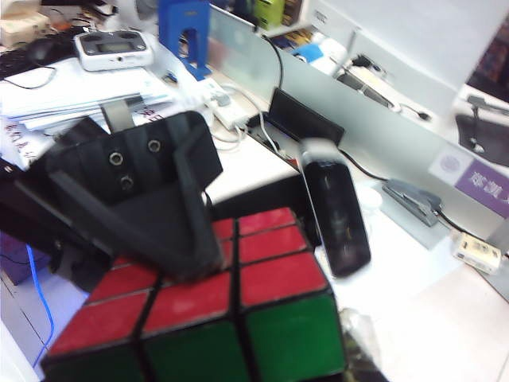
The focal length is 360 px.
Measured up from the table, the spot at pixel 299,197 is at 44.2 cm.
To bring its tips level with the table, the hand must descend 48.4 cm.
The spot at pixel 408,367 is 0.0 cm above the table.
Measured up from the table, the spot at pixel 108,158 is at 48.0 cm.
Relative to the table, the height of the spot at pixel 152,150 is 48.0 cm.
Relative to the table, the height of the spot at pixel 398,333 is 0.0 cm.
